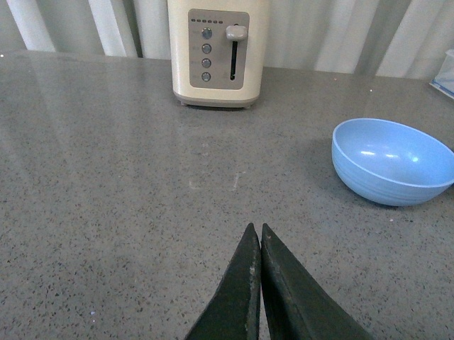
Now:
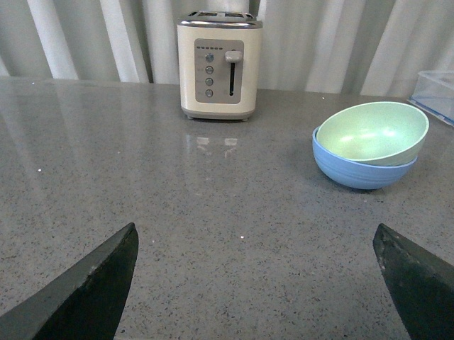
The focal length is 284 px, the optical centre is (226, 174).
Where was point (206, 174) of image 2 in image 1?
[202, 182]
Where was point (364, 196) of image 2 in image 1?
[389, 213]
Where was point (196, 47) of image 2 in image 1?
[191, 20]
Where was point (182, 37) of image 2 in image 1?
[174, 6]
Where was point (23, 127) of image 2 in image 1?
out of view
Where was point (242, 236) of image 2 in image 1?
hidden
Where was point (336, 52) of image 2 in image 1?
[353, 24]
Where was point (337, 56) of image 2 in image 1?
[353, 30]
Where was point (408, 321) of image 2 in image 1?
on the gripper
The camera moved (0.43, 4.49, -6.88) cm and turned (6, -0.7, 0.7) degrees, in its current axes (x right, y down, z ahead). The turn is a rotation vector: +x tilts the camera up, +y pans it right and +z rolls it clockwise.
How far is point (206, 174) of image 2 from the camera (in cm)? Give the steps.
In image 1: (202, 182)
Lens distortion: small
Without the rotation = (202, 182) rotated by (-6, 0.7, -0.7) degrees = (206, 212)
Disparity in y = 212 - 174 = 38 px
Pixels from centre = 212 - 174 = 38 px
Depth = (focal length * move down - pixels from centre * move ahead) / disparity = (284 * 4.49 - 38 * (-6.88)) / 38 = (1275.16 - (-261.44)) / 38 = 1536.6 / 38 = 40.4 cm
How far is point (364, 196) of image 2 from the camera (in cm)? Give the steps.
In image 1: (389, 213)
Lens distortion: small
Without the rotation = (389, 213) rotated by (-6, 0.7, -0.7) degrees = (398, 242)
Disparity in y = 242 - 196 = 46 px
Pixels from centre = 242 - 174 = 68 px
Depth = (focal length * move down - pixels from centre * move ahead) / disparity = (284 * 4.49 - 68 * (-6.88)) / 46 = (1275.16 - (-467.84)) / 46 = 1743 / 46 = 37.9 cm
